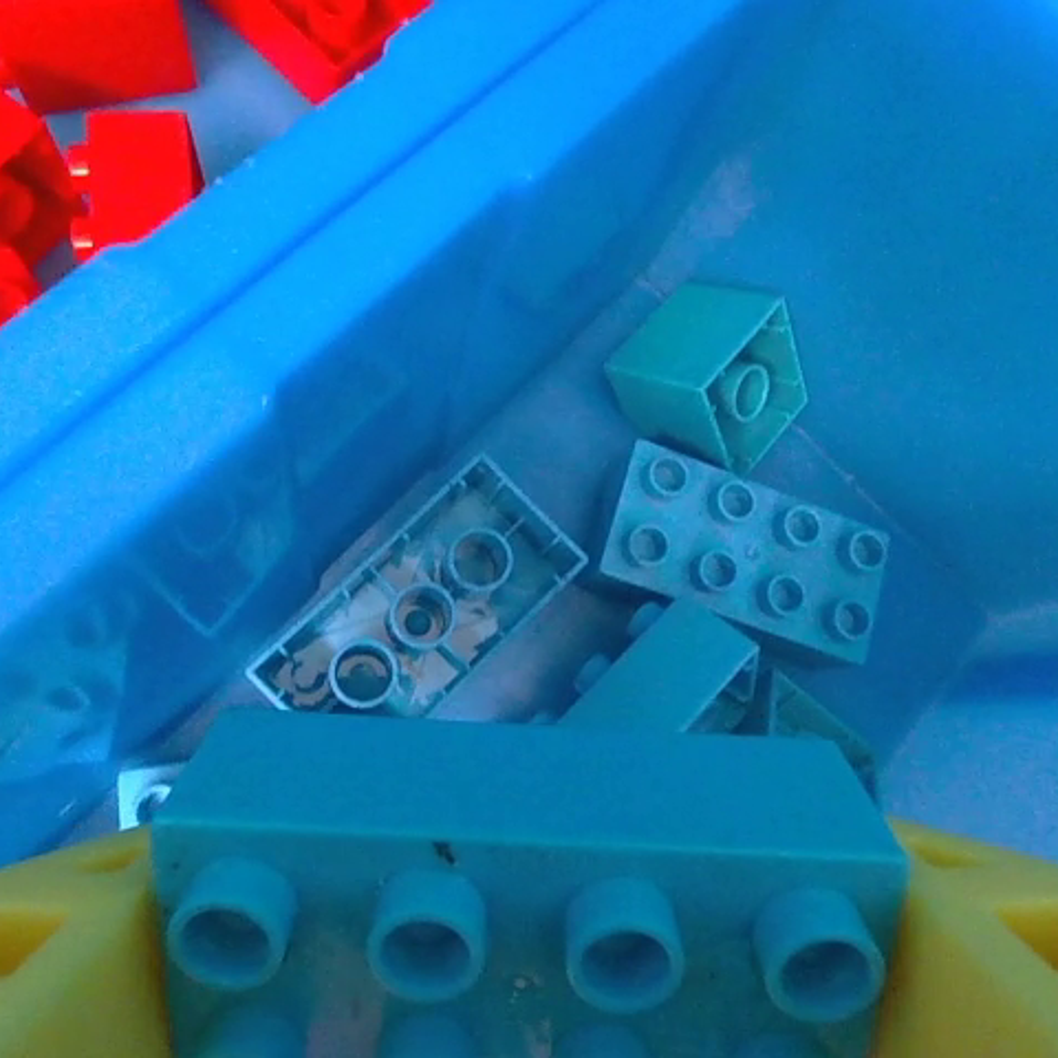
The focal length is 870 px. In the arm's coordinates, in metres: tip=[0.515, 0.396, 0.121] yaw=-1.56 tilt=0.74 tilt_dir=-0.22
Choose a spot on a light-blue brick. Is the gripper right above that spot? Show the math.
Light-blue brick: at (527, 825)
Going straight down, the gripper lands at: (520, 858)
Offset right in the image: about -0.004 m
Offset up in the image: about 0.005 m
Image right, in the arm's axes = (cos(yaw), sin(yaw)) = (cos(-1.56), sin(-1.56)) = (0.011, -1.000)
Image up, in the arm's axes = (-sin(yaw), cos(yaw)) = (1.000, 0.011)
Move = offset right * image right + offset up * image up = -0.004 * (0.011, -1.000) + 0.005 * (1.000, 0.011) = (0.005, 0.004) m
Goal = tip + move = (0.515, 0.396) + (0.005, 0.004) = (0.520, 0.400) m
Distance to move = sqrt(0.005^2 + 0.004^2) = 0.006 m
Lined up (within 0.02 m)? 0.006 < 0.02, so yes
